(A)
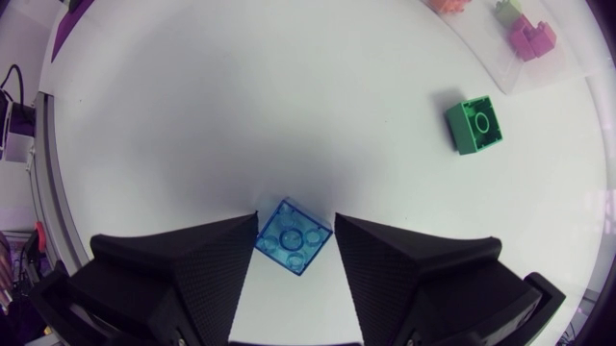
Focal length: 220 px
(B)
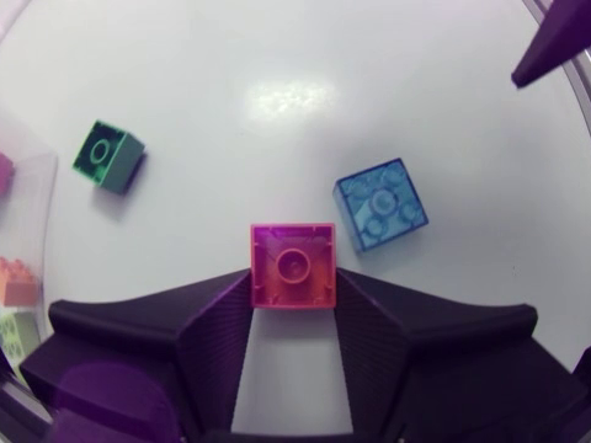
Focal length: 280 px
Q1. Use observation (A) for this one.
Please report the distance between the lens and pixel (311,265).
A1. That's 4.9 inches.

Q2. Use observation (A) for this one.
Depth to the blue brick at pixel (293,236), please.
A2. Depth: 4.4 inches.

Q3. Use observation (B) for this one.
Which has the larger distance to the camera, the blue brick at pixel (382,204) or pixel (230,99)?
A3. Pixel (230,99), I'd say.

